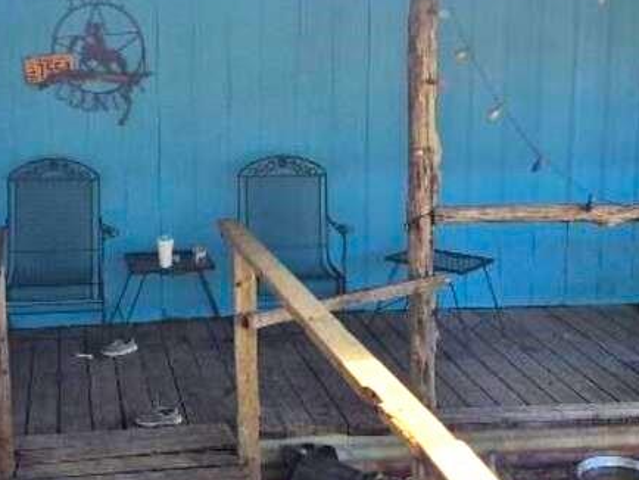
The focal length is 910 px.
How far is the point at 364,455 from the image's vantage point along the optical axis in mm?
4635

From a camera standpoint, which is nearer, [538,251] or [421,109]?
[421,109]

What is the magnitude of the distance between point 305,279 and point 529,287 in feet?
5.53

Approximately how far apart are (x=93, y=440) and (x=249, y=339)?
95 centimetres

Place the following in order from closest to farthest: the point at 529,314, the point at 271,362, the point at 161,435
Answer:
the point at 161,435
the point at 271,362
the point at 529,314

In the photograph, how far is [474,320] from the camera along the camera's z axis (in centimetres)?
643

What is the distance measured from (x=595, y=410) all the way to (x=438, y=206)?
132 cm

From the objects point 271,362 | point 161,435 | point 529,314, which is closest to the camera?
point 161,435

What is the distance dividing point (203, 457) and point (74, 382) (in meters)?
1.17

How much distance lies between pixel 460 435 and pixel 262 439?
1.00m

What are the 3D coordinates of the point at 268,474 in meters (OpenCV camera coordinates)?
(-0.26, 1.12, 4.47)

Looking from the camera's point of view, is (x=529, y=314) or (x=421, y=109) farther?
(x=529, y=314)

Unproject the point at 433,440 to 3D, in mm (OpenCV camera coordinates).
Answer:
(256, 469, 2263)

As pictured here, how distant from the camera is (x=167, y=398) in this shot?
4.79 metres

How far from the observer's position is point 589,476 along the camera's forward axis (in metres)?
4.72

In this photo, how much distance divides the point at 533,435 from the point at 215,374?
1.67 meters

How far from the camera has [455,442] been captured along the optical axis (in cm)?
228

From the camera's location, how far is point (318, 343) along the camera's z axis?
9.82 ft

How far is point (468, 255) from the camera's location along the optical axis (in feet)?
19.2

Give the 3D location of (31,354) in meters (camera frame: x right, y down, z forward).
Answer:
(-1.74, 0.69, 5.38)

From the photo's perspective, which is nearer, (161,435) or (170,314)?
(161,435)

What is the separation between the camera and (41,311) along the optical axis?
582 cm

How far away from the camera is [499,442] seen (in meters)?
4.84
